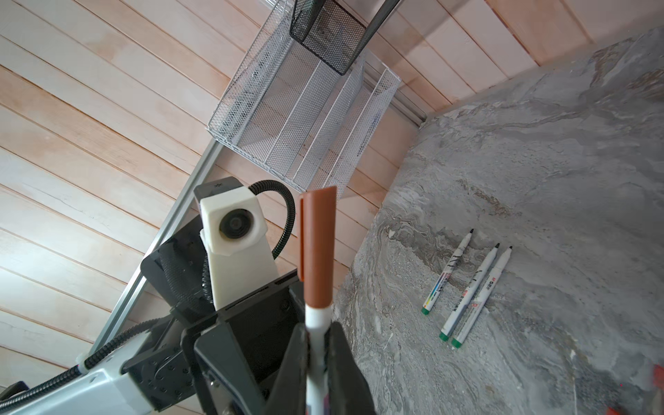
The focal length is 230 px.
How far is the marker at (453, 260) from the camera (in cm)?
33.0
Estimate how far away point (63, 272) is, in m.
0.515
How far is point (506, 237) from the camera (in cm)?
29.8
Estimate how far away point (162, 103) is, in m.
0.547
